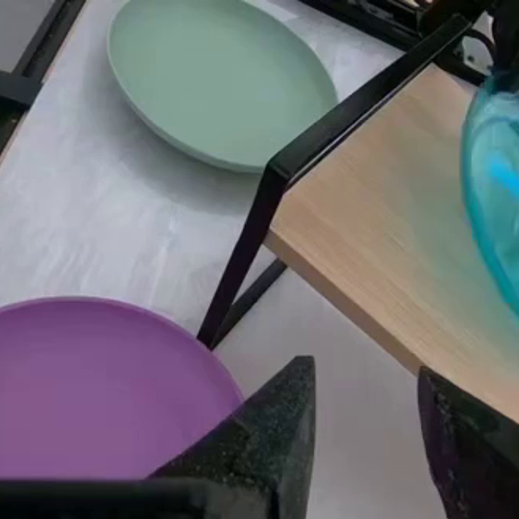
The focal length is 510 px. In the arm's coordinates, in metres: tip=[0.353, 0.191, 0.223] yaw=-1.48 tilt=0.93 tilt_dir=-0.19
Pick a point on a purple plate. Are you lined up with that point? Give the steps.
Purple plate: at (67, 388)
Spot straight below the gripper: (197, 500)
Offset right in the picture ≈ -0.079 m
Offset up in the picture ≈ 0.053 m
Picture right, in the arm's axes = (cos(yaw), sin(yaw)) = (cos(-1.48), sin(-1.48)) = (0.091, -0.996)
Picture up, in the arm's axes = (-sin(yaw), cos(yaw)) = (0.996, 0.091)
Move = offset right × picture right + offset up × picture up = -0.079 × (0.091, -0.996) + 0.053 × (0.996, 0.091) = (0.046, 0.084) m
New position = tip + move = (0.353, 0.191) + (0.046, 0.084) = (0.399, 0.275) m
Distance to move = √(0.046² + 0.084²) = 0.096 m
Lined up (within 0.02 m)? 0.096 ≥ 0.02, so no
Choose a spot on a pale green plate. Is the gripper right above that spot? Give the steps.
Pale green plate: at (224, 81)
Spot straight below the gripper: (197, 500)
Offset right in the picture ≈ -0.016 m (measured parallel to the ground, though from here the point appears right of the landing spot)
Offset up in the picture ≈ 0.335 m
Picture right, in the arm's axes = (cos(yaw), sin(yaw)) = (cos(-1.48), sin(-1.48)) = (0.091, -0.996)
Picture up, in the arm's axes = (-sin(yaw), cos(yaw)) = (0.996, 0.091)
Move = offset right × picture right + offset up × picture up = -0.016 × (0.091, -0.996) + 0.335 × (0.996, 0.091) = (0.332, 0.046) m
New position = tip + move = (0.353, 0.191) + (0.332, 0.046) = (0.685, 0.237) m
Distance to move = √(0.332² + 0.046²) = 0.335 m
Lined up (within 0.02 m)? 0.335 ≥ 0.02, so no
